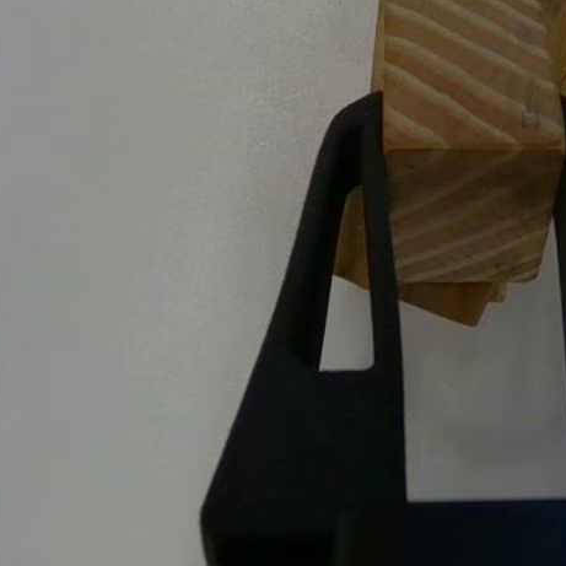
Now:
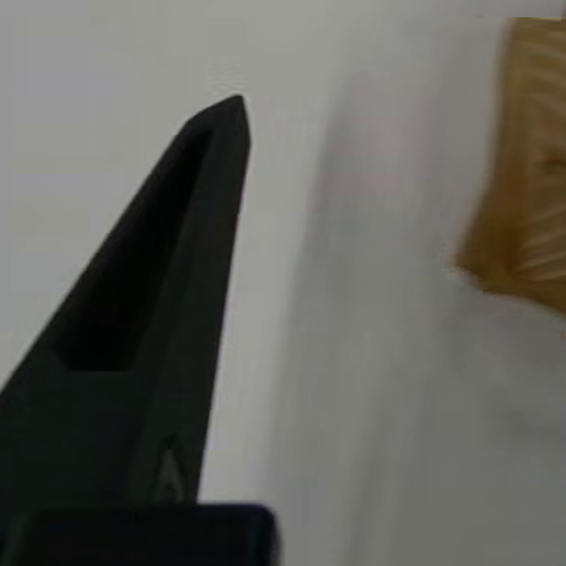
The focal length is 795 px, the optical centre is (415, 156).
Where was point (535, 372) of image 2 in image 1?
[438, 369]
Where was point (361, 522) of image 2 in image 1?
hidden
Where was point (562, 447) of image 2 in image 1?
[472, 449]
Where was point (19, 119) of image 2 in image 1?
out of view
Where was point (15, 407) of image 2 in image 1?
on the gripper
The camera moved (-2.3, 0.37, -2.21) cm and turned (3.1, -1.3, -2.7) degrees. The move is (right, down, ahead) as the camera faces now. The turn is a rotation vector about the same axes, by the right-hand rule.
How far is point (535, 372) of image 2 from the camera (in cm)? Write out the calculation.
Match in image 1: (438, 369)
Lens distortion: small
With the camera's turn undone = (438, 369) rotated by (-3.1, 1.3, 2.7) degrees = (445, 417)
Parallax in x = 445 − 535 = -90 px
Pixels from centre = 445 − 415 = 30 px
Depth = (focal length × move right − pixels from centre × move ahead) / parallax = (795 × (-2.3) − 30 × (-2.21)) / (-90) = (-1828.5 − (-66.3)) / (-90) = -1762.2 / (-90) = 19.6 cm
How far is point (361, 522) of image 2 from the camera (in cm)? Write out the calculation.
Match in image 1: hidden, so can't triangulate
Estimated depth ≈ 19.4 cm
